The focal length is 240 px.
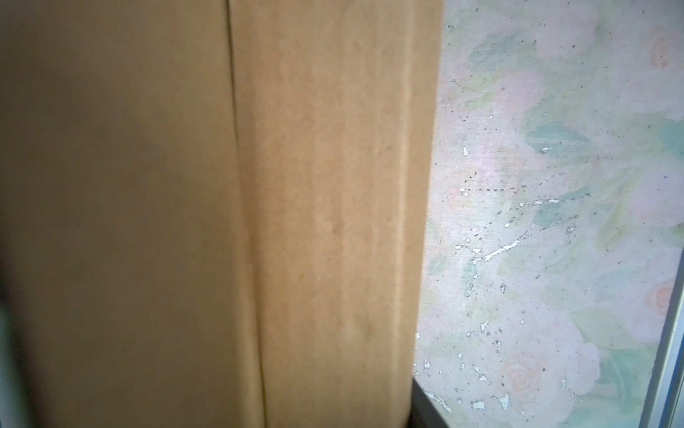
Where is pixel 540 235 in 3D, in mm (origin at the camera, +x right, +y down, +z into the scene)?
(184, 1, 211)

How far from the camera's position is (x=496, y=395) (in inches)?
9.27

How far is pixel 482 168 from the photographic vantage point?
0.208m

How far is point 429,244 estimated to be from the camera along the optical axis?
221mm

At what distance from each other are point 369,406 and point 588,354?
28.8 cm

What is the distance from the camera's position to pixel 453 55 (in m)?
0.197

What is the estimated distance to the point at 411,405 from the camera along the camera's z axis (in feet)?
0.206

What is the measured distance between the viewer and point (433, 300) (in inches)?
8.97

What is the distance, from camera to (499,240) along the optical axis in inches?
8.45

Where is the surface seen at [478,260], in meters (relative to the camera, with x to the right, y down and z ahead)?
(0.133, 0.023, 0.219)

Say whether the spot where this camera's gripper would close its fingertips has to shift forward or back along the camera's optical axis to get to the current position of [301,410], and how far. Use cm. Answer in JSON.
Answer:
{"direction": "back", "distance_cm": 3.6}

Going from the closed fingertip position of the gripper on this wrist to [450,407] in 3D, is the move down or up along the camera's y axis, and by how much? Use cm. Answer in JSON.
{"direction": "down", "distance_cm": 11.2}

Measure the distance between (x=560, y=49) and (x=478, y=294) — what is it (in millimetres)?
197

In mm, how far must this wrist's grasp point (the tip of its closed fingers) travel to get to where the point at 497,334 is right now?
209

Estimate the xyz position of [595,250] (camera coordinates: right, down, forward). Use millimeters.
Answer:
(230, 13, 209)

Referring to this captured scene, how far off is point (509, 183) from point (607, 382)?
20.0 cm

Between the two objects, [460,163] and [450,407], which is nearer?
[460,163]

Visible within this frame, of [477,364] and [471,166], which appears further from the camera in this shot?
[477,364]

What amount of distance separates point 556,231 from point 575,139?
72 mm

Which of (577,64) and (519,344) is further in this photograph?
(519,344)

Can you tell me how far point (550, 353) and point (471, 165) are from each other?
182 millimetres

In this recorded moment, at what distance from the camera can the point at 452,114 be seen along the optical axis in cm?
20.4

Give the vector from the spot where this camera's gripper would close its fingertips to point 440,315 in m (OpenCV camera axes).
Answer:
(0.104, 0.022, 0.135)

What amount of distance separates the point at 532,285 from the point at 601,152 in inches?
4.55

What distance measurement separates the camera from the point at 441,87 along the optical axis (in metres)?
0.201
